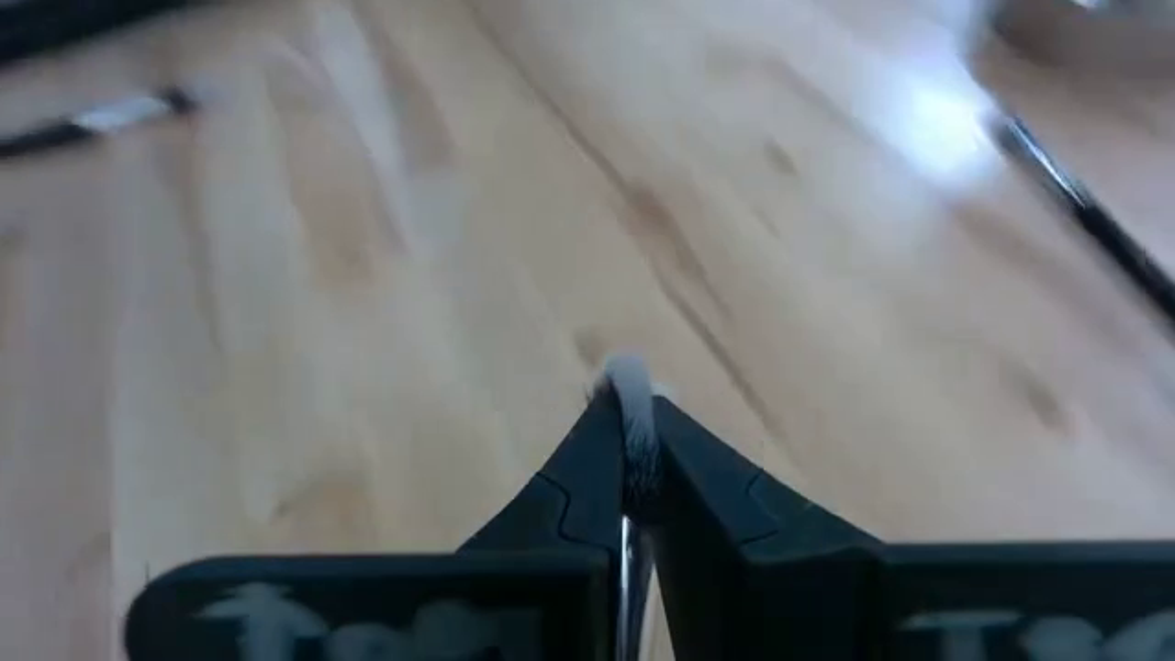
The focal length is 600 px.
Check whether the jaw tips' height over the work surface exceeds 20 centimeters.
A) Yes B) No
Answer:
B) No
